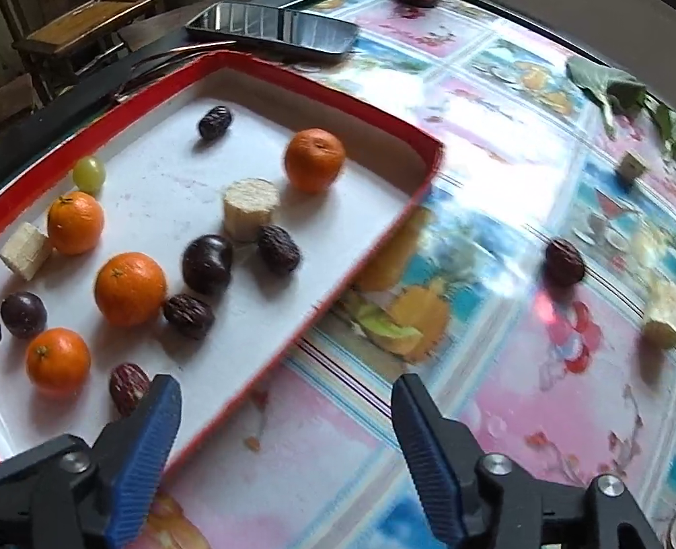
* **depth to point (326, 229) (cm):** 22.9
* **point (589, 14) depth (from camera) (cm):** 80.7
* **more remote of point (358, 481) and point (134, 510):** point (358, 481)
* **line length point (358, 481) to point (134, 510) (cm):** 11.4
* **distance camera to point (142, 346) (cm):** 18.3
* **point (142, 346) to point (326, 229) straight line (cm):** 11.6
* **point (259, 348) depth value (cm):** 18.9
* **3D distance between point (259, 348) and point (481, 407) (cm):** 11.1
